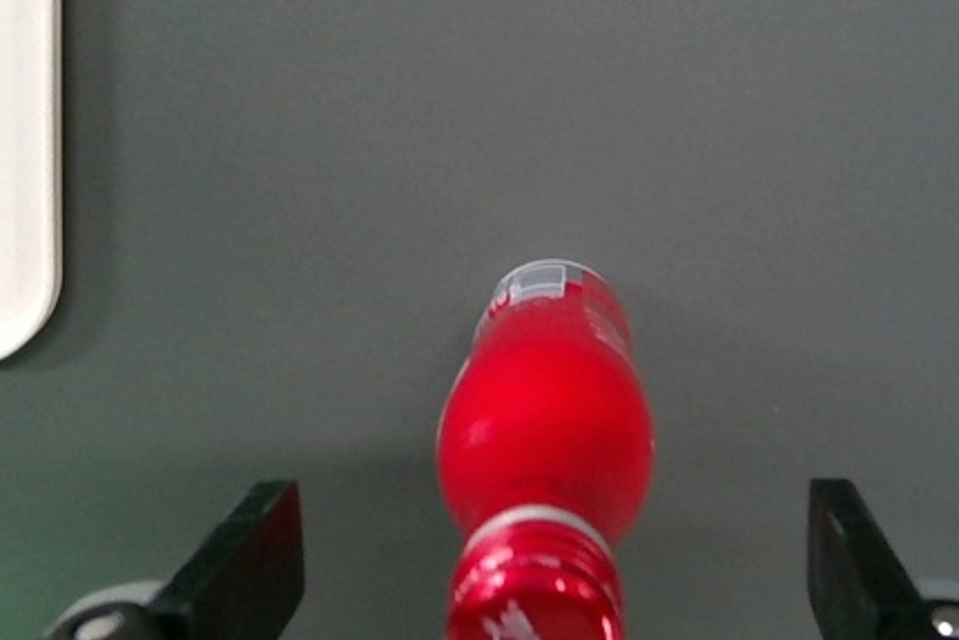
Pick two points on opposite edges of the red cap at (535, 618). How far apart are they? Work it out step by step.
Actual span ≈ 2.8 cm
Opposite edges: (449, 618), (621, 618)
Apparent span = 621 − 449 = 172 px
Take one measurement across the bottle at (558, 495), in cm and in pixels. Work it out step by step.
Actual span ≈ 4.4 cm
Opposite edges: (444, 495), (645, 495)
Apparent span = 645 − 444 = 201 px
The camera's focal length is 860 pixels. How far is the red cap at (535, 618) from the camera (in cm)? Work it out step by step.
Distance from the camera = focal length × actual span ÷ apparent span = 860 × 2.8 ÷ 172 = 14.0 cm
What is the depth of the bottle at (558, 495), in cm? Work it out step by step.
Distance from the camera = focal length × actual span ÷ apparent span = 860 × 4.4 ÷ 201 = 18.8 cm
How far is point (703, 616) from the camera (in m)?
0.33
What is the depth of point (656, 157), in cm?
30.8
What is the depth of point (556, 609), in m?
0.14
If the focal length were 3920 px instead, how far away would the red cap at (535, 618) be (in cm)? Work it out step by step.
Distance from the camera = focal length × actual span ÷ apparent span = 3920 × 2.8 ÷ 172 = 63.8 cm
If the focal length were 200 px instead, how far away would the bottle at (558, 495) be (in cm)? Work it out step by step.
Distance from the camera = focal length × actual span ÷ apparent span = 200 × 4.4 ÷ 201 = 4.4 cm
